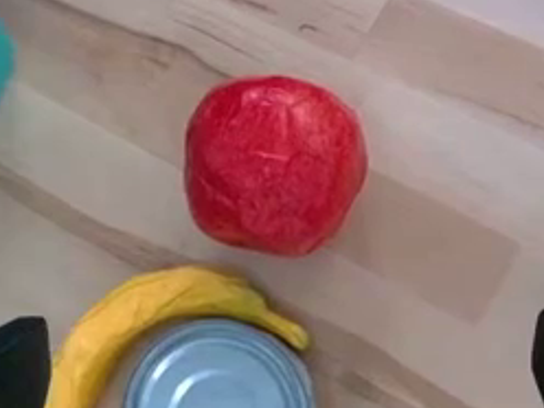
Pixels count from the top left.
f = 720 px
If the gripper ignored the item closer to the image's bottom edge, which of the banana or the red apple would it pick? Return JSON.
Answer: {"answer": "the red apple"}
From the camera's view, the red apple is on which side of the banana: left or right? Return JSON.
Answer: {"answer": "right"}
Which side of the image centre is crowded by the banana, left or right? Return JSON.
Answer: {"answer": "left"}
